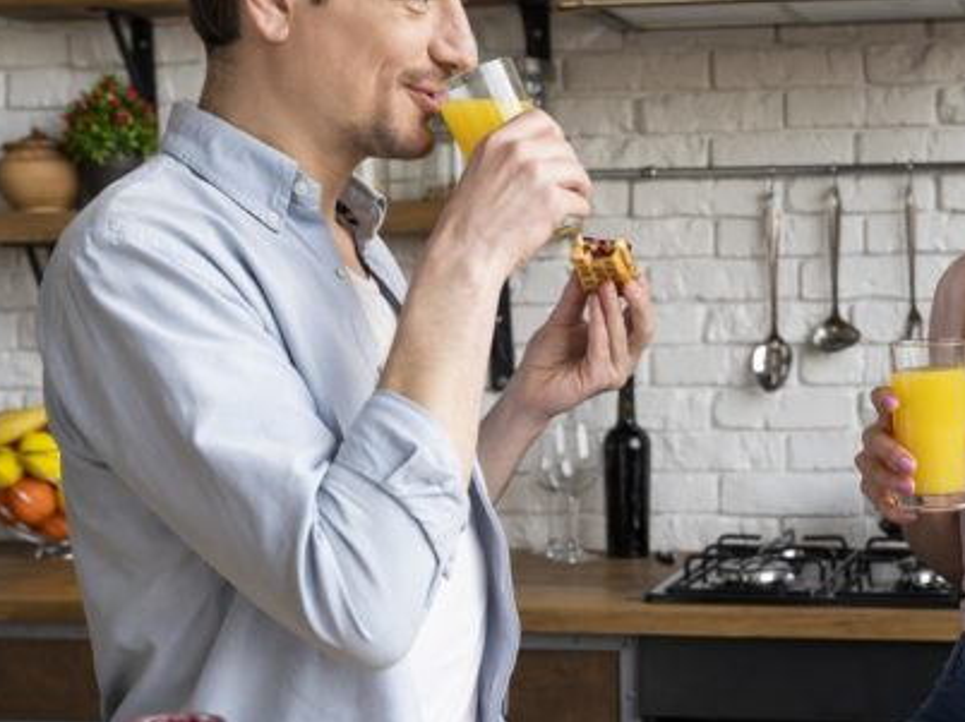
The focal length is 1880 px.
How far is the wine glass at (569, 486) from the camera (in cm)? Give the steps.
Endpoints: (565, 413), (565, 563)
Physical size: about 28.4 cm
Size in the image = 563 - 413 = 150 px
Distance = focal length * physical size / size in the image = 1880 * 28.4 / 150 = 355.9 cm
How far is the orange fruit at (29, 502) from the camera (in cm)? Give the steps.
Endpoints: (0, 498), (59, 498)
Physical size: about 11.7 cm
Size in the image = 59 - 0 = 59 px
Distance = focal length * physical size / size in the image = 1880 * 11.7 / 59 = 372.8 cm
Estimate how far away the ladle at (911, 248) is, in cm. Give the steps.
Endpoints: (913, 172), (913, 340)
Physical size: about 32.2 cm
Size in the image = 340 - 172 = 168 px
Distance = focal length * physical size / size in the image = 1880 * 32.2 / 168 = 360.3 cm
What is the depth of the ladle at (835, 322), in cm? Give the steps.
Endpoints: (839, 186), (816, 352)
Physical size: about 32.7 cm
Size in the image = sqrt((839 - 816)^2 + (352 - 186)^2) = 168 px
Distance = focal length * physical size / size in the image = 1880 * 32.7 / 168 = 365.9 cm
